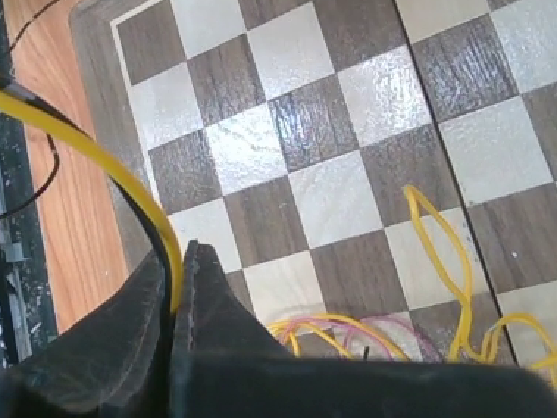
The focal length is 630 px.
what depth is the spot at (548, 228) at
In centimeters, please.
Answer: The spot at (548, 228) sits about 21.8 centimeters away.
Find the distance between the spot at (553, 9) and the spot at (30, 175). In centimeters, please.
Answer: Just about 26.5 centimeters.
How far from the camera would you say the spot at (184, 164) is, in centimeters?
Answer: That's 26.9 centimeters.
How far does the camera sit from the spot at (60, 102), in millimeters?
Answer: Its depth is about 324 millimeters.
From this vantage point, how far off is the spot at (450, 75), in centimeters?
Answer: Looks like 22.9 centimeters.
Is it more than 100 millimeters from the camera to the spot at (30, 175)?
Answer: yes
